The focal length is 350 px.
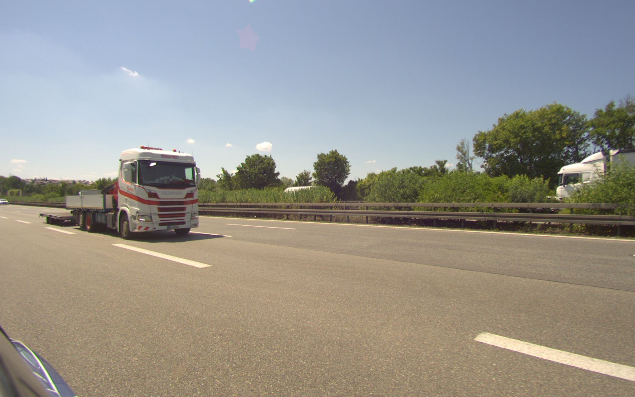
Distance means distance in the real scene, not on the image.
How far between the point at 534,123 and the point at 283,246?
105 feet

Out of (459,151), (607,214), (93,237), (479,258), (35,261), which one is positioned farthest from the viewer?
(459,151)

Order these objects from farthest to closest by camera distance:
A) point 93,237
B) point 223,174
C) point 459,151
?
1. point 223,174
2. point 459,151
3. point 93,237

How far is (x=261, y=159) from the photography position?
209 ft

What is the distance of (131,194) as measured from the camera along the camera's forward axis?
14338mm

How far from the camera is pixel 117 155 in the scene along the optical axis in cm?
1511

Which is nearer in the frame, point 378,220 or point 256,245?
point 256,245

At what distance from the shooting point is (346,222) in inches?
802

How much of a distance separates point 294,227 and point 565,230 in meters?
11.8

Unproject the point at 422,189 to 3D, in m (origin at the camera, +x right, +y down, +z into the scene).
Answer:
(5.75, -0.48, 18.97)

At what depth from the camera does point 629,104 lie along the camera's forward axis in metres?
31.2

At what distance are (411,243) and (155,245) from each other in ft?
28.3

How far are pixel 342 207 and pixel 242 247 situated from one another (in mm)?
10083

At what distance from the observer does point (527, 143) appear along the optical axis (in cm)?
3515

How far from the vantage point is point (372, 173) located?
47995 millimetres

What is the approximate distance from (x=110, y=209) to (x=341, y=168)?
36.5 meters

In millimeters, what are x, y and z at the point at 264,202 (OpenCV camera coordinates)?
(-4053, 263, 26168)

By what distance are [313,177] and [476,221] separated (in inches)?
1483

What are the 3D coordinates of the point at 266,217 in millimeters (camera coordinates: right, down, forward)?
(-3903, 1421, 26713)

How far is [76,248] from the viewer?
11399mm

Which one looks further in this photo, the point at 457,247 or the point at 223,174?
the point at 223,174

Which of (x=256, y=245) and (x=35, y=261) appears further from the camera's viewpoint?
(x=256, y=245)

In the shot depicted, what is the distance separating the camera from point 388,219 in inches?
723
